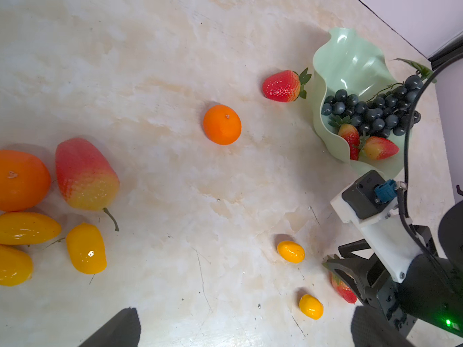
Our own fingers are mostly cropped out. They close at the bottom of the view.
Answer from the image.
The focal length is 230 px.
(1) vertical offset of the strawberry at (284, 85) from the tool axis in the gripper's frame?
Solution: The TCP, moving up or down in the gripper's frame to center on the strawberry at (284, 85), needs to go 7.1 centimeters up.
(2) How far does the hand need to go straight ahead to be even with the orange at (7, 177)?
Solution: 8.2 centimeters along the approach axis.
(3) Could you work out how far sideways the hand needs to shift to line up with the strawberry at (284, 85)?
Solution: About 5.9 centimeters right, I think.
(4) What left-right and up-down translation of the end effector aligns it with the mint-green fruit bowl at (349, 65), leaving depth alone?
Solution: Roughly 18.5 centimeters right and 9.5 centimeters up.
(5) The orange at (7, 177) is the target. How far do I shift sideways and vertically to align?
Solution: Needs 15.8 centimeters left and 2.7 centimeters up to point at the orange at (7, 177).
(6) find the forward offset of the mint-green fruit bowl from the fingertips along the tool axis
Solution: Around 37.4 centimeters to go.
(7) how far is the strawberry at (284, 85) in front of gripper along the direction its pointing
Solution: Looks like 27.7 centimeters.
